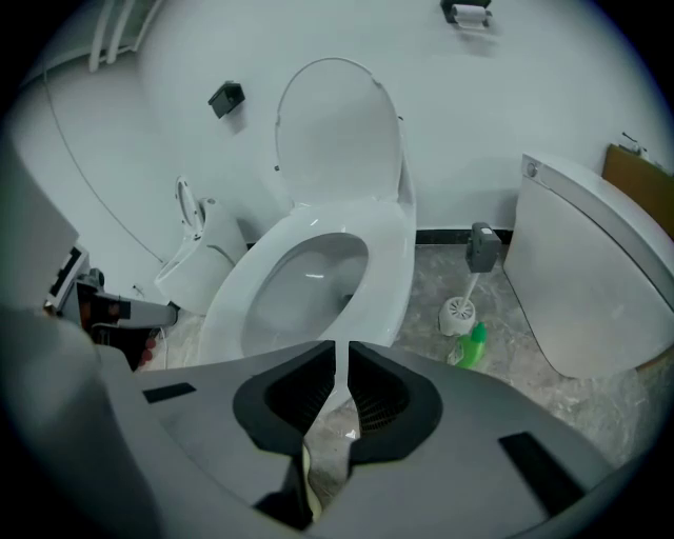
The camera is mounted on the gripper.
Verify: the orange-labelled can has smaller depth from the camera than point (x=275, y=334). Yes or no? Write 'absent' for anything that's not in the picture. absent
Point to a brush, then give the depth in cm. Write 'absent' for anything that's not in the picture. (x=458, y=313), 41.4 cm
